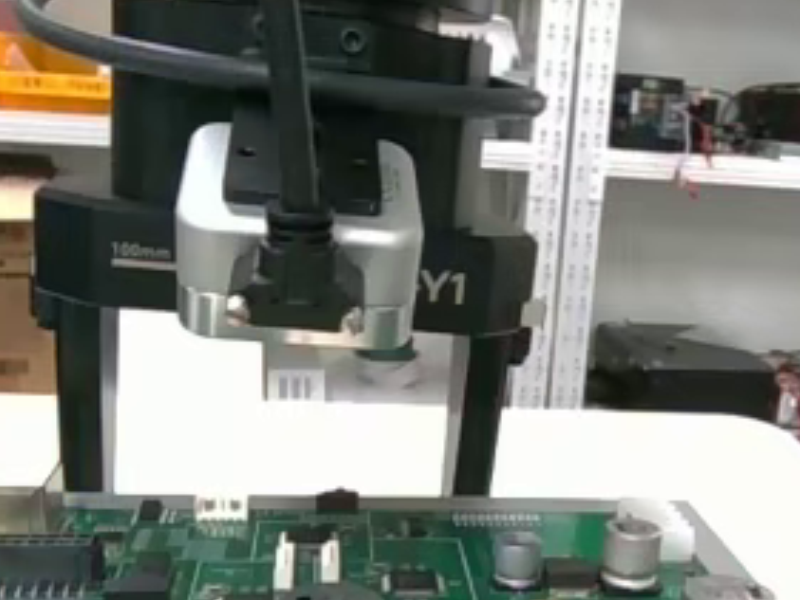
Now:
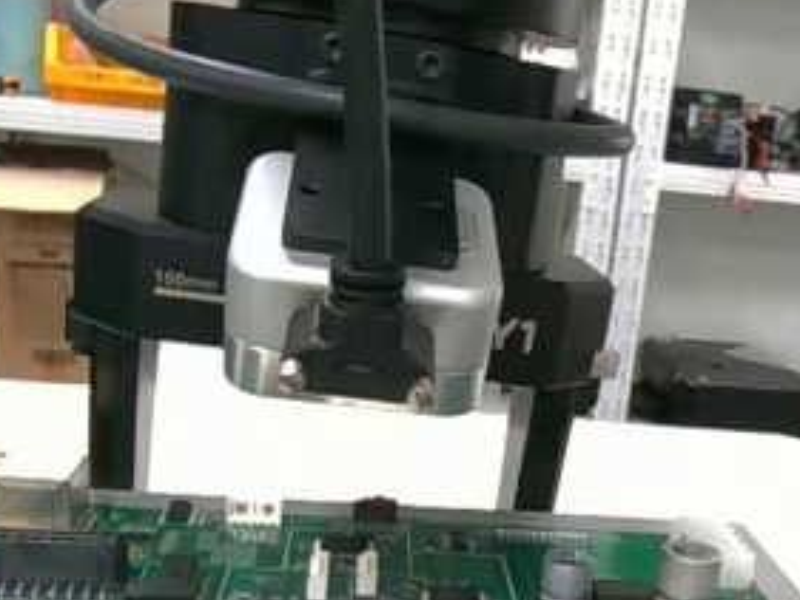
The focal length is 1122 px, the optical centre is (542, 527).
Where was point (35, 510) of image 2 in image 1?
[13, 515]
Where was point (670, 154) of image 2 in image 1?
[614, 141]
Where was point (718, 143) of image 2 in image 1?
[662, 128]
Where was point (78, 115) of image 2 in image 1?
[17, 122]
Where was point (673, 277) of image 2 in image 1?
[623, 263]
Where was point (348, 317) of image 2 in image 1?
moved
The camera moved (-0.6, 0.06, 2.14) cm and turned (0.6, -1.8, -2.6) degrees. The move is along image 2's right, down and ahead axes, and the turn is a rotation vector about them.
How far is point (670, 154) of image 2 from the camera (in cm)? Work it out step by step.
In image 1: (614, 141)
Lens distortion: small
Corrected for the turn = (614, 141) rotated by (-0.6, 1.8, 2.6) degrees = (666, 158)
Disparity in x = 666 - 670 = -4 px, too small to triangulate
Estimated depth ~ 250.9 cm
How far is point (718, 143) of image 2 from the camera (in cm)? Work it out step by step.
In image 1: (662, 128)
Lens distortion: small
Corrected for the turn = (662, 128) rotated by (-0.6, 1.8, 2.6) degrees = (715, 146)
Disparity in x = 715 - 718 = -3 px, too small to triangulate
Estimated depth ~ 251.1 cm
